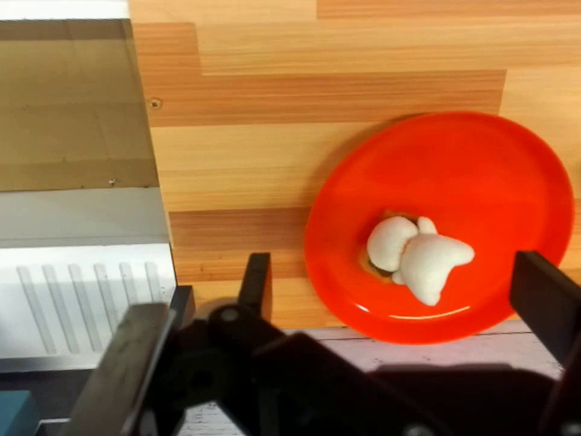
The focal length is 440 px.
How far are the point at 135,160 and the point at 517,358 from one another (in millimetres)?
349

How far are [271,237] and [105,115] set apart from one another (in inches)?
7.16

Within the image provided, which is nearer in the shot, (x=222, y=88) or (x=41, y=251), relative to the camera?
(x=222, y=88)

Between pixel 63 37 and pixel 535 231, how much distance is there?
0.377 metres

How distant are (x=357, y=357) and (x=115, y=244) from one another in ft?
0.641

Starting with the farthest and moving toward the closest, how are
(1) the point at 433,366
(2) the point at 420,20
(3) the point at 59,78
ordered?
(3) the point at 59,78
(1) the point at 433,366
(2) the point at 420,20

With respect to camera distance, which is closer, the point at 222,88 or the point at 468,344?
the point at 222,88

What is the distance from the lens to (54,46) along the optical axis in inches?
14.08

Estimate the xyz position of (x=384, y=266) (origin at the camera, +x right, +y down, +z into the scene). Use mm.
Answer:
(61, 32, 287)

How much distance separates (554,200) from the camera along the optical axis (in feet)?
0.929

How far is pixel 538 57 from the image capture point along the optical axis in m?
0.253

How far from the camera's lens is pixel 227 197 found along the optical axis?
31.3 cm

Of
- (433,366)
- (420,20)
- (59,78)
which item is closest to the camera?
(420,20)

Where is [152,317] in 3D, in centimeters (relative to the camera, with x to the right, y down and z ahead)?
(-3.4, 2.5, 11.3)

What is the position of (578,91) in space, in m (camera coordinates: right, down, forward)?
(0.174, -0.077, 0.258)

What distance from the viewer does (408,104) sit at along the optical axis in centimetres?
27.7

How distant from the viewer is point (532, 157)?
10.76 inches

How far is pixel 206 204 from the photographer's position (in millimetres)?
315

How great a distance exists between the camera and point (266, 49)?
0.871ft

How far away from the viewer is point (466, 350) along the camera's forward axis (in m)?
0.319

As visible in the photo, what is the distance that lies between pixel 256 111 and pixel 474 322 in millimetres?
212

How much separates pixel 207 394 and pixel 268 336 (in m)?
0.029
